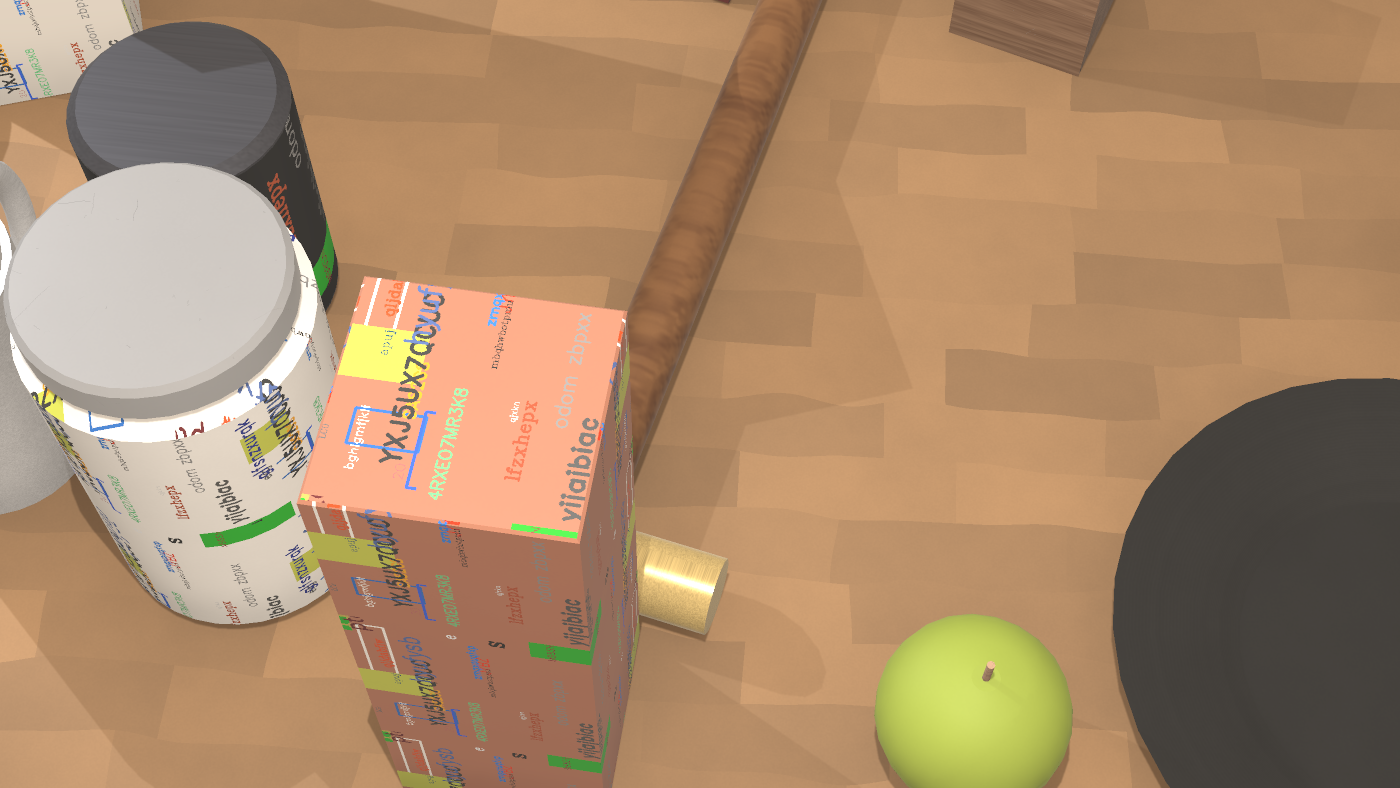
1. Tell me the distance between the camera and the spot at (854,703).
Its depth is about 0.620 meters.
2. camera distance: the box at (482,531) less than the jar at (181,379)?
yes
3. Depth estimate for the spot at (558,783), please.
Close to 0.574 meters.
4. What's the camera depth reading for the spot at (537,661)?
Close to 0.491 meters.
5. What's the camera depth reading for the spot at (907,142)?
Around 0.744 meters.
